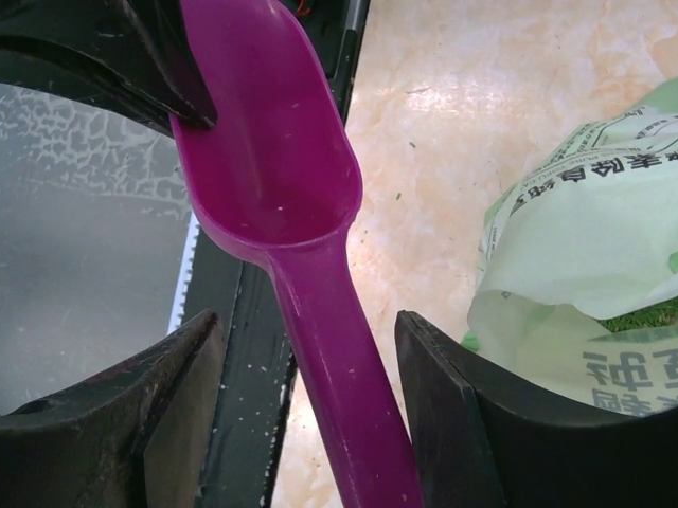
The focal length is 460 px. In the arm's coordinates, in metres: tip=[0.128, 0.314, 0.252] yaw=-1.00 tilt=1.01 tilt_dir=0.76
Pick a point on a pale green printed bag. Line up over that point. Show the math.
Pale green printed bag: at (616, 212)
Where the gripper would land: (311, 320)
Gap right in the image ≈ 0.108 m
Gap up in the image ≈ 0.042 m
Image right, in the arm's axes = (cos(yaw), sin(yaw)) = (cos(-1.00), sin(-1.00)) = (0.540, -0.841)
Image up, in the arm's axes = (-sin(yaw), cos(yaw)) = (0.841, 0.540)
Move = gap right × image right + gap up × image up = 0.108 × (0.540, -0.841) + 0.042 × (0.841, 0.540) = (0.094, -0.068) m
Goal = tip + move = (0.128, 0.314) + (0.094, -0.068) = (0.222, 0.246) m
Distance to move = √(0.094² + (-0.068)²) = 0.116 m
Lined up to begin with (within 0.02 m)? 0.116 ≥ 0.02, so no
